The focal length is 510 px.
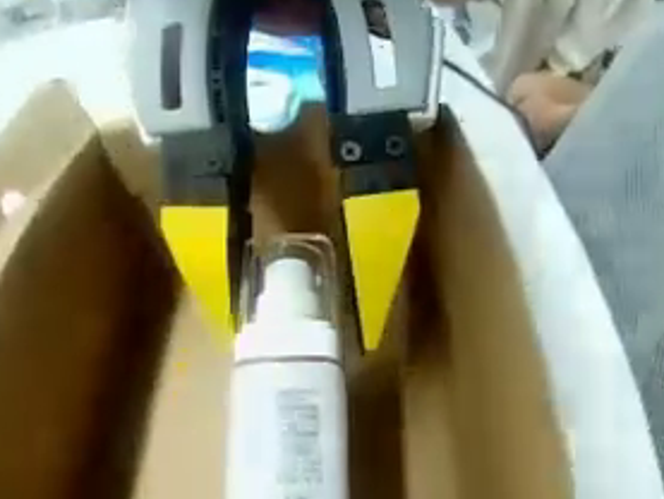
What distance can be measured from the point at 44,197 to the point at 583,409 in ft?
0.778

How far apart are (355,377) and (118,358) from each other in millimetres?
104

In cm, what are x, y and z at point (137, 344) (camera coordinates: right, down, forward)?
(-8.9, 4.2, 21.8)

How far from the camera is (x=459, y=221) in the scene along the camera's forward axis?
0.188 meters

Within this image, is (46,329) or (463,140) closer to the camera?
(46,329)

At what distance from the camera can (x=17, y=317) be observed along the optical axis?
0.457ft

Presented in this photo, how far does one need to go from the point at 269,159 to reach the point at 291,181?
0.014 m

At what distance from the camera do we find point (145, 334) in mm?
223

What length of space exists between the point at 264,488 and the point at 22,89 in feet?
1.983

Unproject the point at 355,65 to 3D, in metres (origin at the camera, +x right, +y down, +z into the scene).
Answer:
(0.007, -0.050, 0.130)

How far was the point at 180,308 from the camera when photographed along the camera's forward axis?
0.775 ft

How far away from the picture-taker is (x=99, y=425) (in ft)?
0.593

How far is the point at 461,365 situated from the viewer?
17.8cm

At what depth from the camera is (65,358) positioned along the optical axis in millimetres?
165

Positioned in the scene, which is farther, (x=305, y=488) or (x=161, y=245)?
(x=161, y=245)

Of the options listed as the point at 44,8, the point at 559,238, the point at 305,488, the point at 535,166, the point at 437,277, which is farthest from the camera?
the point at 44,8

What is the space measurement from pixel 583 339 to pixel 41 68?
67.6 centimetres

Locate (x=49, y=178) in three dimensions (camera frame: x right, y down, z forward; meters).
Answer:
(-0.109, -0.032, 0.176)

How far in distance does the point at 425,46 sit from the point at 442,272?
108mm

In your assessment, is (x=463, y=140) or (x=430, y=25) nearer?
(x=430, y=25)

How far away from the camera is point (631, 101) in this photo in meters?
0.285

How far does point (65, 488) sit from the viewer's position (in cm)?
15.0

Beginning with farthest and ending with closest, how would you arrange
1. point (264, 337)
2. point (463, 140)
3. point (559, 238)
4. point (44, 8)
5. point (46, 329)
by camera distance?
1. point (44, 8)
2. point (559, 238)
3. point (463, 140)
4. point (46, 329)
5. point (264, 337)
